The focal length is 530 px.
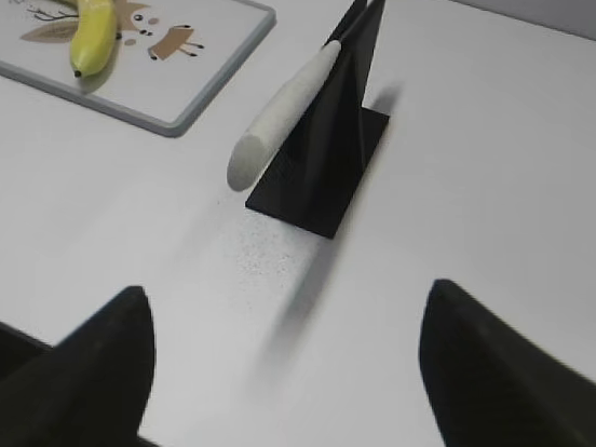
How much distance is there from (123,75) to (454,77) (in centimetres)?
34.0

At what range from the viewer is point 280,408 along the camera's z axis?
1.141ft

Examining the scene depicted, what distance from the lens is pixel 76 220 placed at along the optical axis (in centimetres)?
42.1

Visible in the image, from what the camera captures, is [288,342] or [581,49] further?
[581,49]

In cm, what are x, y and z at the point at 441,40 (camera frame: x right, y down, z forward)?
(16.3, -20.8, 60.2)

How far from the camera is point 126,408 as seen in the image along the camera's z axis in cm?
10.2

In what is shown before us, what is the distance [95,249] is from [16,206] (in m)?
0.079

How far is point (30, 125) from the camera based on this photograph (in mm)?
478

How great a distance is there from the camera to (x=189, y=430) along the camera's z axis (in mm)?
336

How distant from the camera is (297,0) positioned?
626 millimetres

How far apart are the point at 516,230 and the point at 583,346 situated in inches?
4.11

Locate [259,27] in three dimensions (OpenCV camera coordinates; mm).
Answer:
(-42, -215, 579)

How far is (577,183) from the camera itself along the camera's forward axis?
48.7 centimetres

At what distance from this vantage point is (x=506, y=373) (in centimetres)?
8.4

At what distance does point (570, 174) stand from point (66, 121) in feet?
1.525

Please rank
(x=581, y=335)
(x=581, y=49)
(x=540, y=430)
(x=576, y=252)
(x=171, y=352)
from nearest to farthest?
(x=540, y=430) < (x=171, y=352) < (x=581, y=335) < (x=576, y=252) < (x=581, y=49)

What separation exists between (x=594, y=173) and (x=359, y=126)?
23.5 centimetres

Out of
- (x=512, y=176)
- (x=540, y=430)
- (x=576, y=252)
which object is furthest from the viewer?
(x=512, y=176)

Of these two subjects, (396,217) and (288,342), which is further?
(396,217)

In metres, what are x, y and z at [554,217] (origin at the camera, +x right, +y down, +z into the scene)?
(0.221, -0.005, 0.460)

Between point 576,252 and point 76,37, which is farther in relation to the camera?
point 76,37

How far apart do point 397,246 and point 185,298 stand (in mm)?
173

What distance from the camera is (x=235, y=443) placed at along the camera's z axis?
0.333 meters
